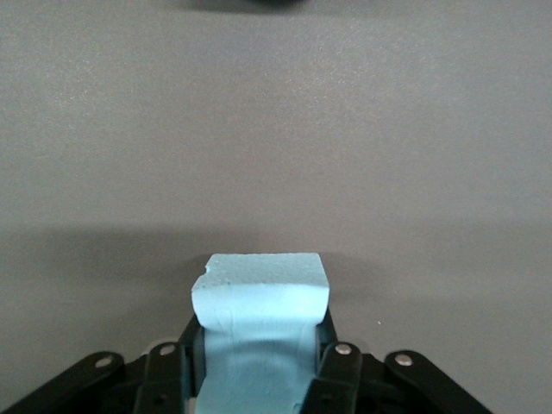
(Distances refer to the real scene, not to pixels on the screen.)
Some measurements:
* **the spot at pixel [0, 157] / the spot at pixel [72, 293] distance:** 3 inches
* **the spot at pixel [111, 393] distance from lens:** 4 inches
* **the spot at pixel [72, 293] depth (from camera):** 8 inches
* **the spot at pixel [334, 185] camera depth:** 8 inches
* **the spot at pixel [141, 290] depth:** 8 inches
